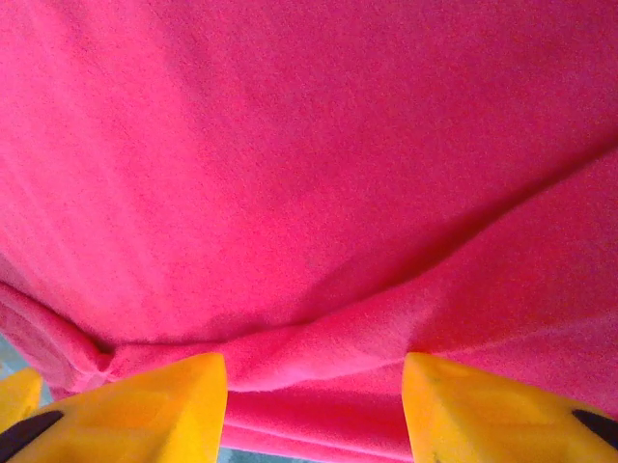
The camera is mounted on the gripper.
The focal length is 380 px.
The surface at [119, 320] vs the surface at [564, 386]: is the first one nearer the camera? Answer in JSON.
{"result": false}
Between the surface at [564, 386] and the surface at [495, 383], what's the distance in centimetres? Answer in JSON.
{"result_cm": 4}
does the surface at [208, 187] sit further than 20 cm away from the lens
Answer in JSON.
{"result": false}
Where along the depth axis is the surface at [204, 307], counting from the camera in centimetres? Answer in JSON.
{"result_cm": 17}
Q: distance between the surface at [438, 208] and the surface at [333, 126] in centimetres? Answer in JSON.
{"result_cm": 3}
